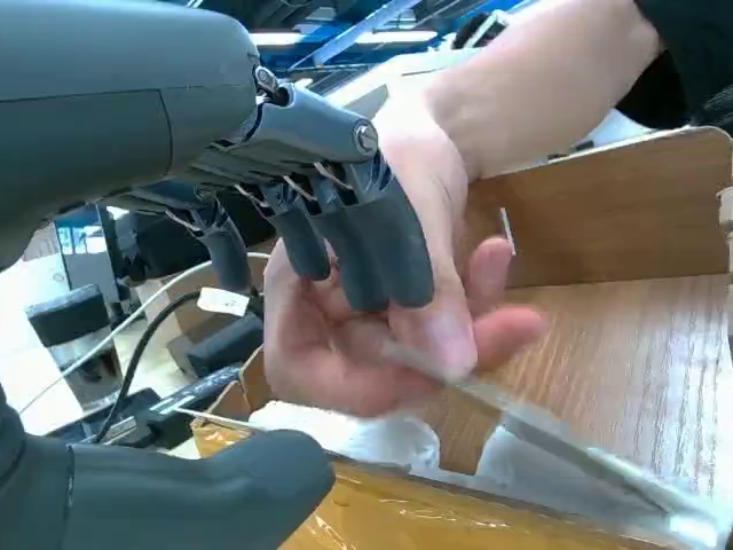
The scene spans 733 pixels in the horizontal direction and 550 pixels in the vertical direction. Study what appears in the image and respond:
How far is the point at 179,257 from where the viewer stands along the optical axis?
683 millimetres

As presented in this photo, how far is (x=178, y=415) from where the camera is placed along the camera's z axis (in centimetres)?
39.8

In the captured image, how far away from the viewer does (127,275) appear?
0.731m

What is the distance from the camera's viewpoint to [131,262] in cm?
71.7
